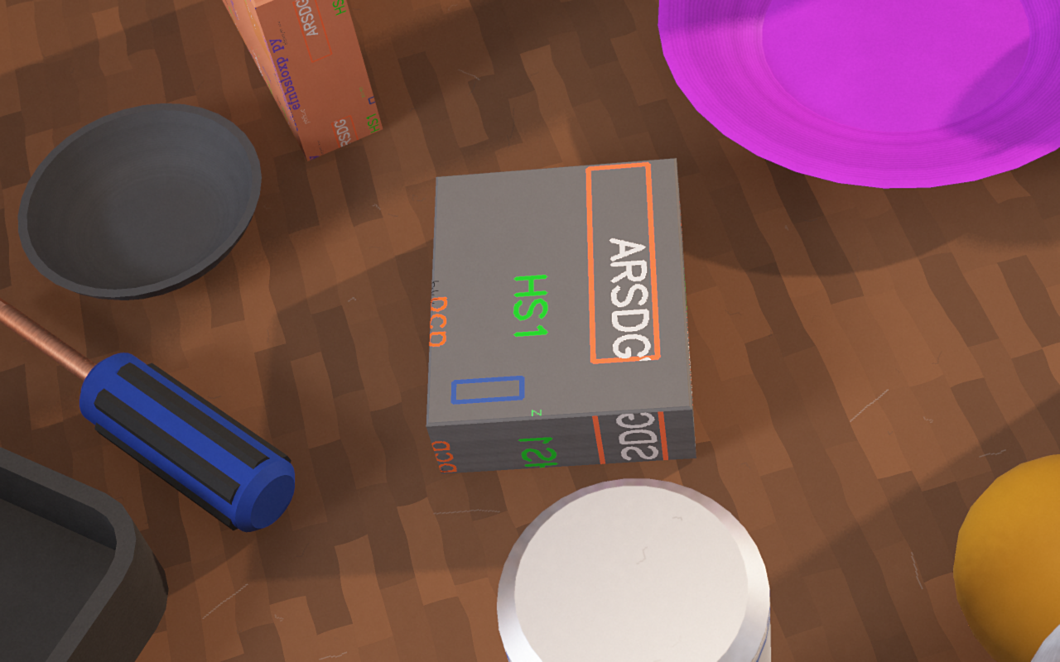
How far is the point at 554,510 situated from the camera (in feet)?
1.145

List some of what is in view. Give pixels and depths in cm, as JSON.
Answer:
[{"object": "bowl", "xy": [140, 202], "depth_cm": 58.2}, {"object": "screwdriver", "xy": [173, 432], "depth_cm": 50.3}]

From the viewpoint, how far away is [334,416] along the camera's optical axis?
52.9 cm

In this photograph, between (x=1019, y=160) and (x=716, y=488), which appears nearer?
(x=716, y=488)

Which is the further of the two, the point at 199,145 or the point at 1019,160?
the point at 199,145

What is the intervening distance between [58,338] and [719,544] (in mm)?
275

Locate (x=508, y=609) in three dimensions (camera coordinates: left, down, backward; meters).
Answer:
(0.004, 0.054, -0.338)

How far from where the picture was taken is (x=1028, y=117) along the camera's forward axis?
1.796 ft

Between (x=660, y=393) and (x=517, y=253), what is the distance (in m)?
0.066

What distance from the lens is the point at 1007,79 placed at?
1.862 feet

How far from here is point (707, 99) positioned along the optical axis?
0.561 meters

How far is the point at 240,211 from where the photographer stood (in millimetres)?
565

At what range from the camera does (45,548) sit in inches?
20.11

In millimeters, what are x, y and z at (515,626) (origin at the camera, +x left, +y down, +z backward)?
(3, 57, -335)

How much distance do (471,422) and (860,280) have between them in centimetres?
13.2

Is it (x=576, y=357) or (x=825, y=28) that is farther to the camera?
(x=825, y=28)

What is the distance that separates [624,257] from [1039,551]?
6.06 inches

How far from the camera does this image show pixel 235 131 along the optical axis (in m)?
0.572
